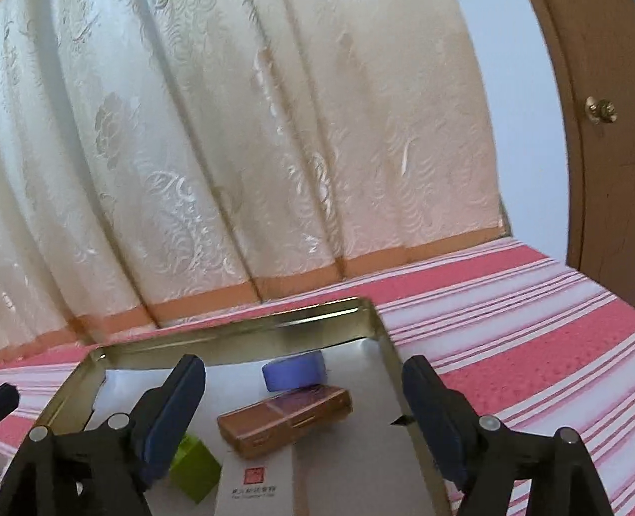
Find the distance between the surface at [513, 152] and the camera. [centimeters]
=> 43.2
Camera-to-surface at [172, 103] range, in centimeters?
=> 28.2
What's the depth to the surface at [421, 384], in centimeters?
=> 9.2
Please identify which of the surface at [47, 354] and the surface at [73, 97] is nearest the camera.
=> surface at [73, 97]
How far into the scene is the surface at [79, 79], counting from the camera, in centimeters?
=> 25.1
